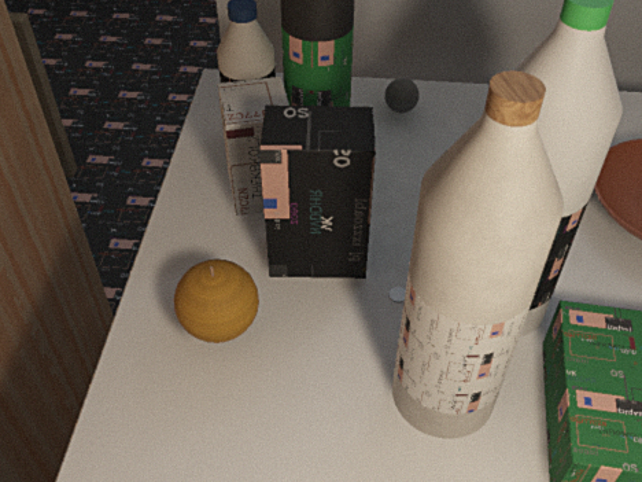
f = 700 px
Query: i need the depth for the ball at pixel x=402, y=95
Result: 85 cm.
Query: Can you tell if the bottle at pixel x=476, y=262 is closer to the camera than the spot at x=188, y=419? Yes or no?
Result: Yes.
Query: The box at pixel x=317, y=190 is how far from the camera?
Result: 61 cm.
